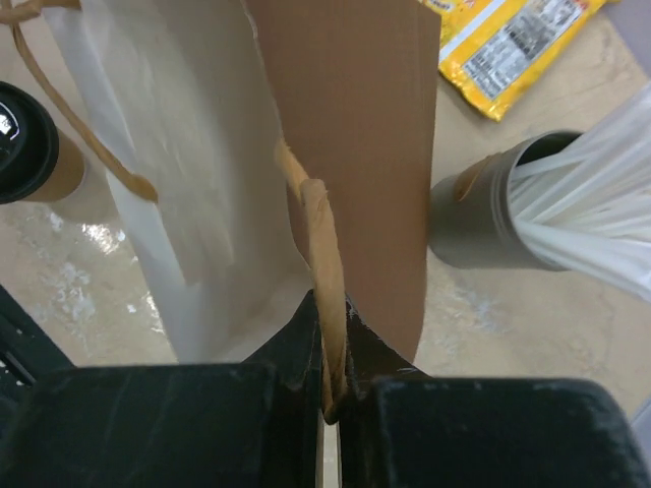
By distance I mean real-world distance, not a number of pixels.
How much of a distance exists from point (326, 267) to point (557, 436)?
51 mm

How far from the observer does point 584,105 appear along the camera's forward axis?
472 millimetres

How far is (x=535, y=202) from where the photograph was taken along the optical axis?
0.316m

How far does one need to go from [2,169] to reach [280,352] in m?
0.288

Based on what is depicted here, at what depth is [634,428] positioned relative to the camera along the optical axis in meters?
0.474

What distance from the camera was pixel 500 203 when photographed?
28.9 centimetres

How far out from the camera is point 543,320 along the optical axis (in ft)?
1.493

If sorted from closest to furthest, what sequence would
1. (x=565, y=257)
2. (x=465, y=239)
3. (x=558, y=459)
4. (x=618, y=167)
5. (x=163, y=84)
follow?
(x=558, y=459), (x=163, y=84), (x=618, y=167), (x=565, y=257), (x=465, y=239)

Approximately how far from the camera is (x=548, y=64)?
43.2 cm

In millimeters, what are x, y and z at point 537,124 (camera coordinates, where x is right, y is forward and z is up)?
(237, 461, 146)

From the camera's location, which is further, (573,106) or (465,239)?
(573,106)

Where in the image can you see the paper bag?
(346, 122)

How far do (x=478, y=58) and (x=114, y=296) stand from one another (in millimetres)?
441

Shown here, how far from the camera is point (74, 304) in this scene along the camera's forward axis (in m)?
0.372

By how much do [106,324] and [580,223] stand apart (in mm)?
417

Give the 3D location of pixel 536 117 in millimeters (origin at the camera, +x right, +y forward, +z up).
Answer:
(236, 461, 154)

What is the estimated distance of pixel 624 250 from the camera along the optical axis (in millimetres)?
254

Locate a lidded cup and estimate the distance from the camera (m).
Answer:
(22, 137), 0.272 m

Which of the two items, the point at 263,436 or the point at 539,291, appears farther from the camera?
the point at 539,291
